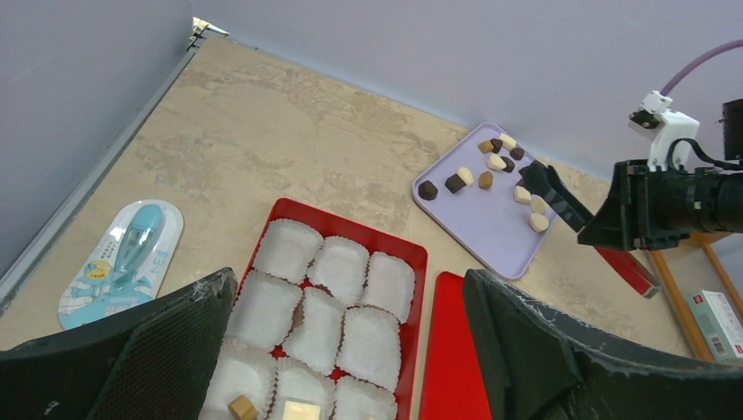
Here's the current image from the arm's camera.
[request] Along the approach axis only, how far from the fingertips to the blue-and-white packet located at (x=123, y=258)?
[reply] About 15 cm.
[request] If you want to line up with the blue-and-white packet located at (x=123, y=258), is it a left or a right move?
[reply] Left.
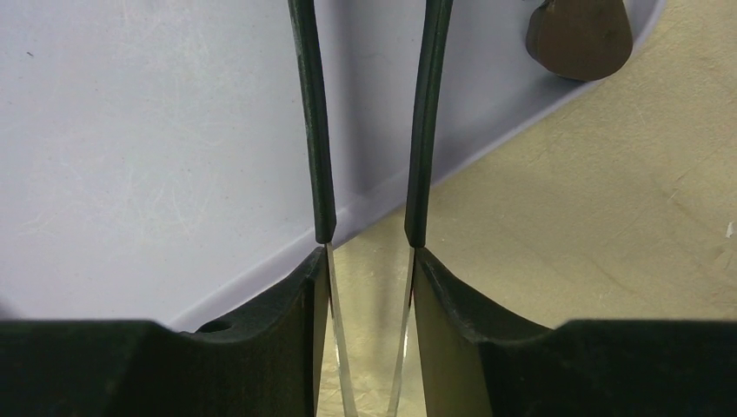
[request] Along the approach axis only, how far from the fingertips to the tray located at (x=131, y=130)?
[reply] About 3 cm.
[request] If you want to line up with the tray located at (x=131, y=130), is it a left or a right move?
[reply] Left.
